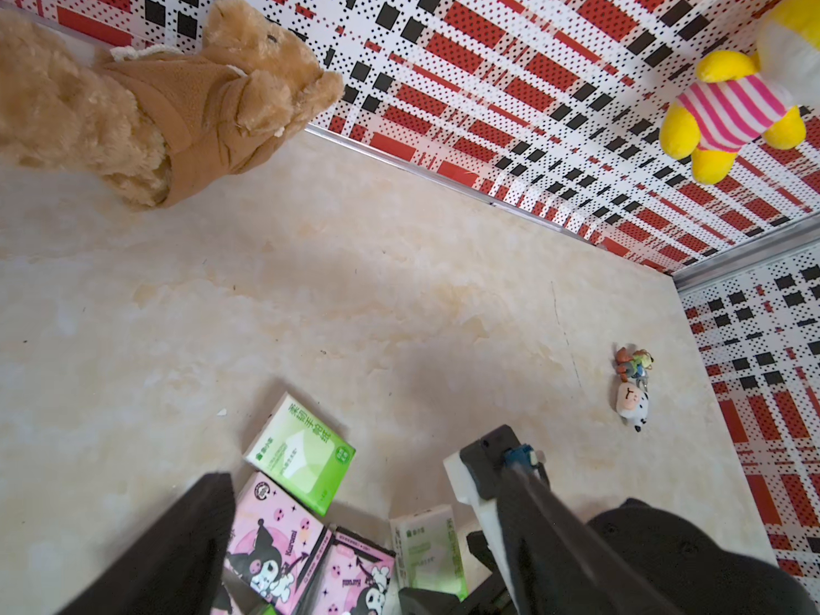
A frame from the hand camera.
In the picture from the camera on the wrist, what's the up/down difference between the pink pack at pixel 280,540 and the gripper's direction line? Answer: Down: 18.1 centimeters
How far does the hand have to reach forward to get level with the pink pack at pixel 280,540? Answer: 9.3 centimeters
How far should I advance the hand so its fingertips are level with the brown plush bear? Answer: 22.0 centimeters
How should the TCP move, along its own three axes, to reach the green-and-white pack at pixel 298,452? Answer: Left: 5.0 centimeters, down: 15.3 centimeters, forward: 13.7 centimeters
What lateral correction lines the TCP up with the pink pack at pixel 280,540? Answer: Left: 5.8 centimeters
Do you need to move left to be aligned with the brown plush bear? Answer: Yes
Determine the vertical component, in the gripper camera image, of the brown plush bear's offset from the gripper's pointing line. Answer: Up: 6.3 centimeters
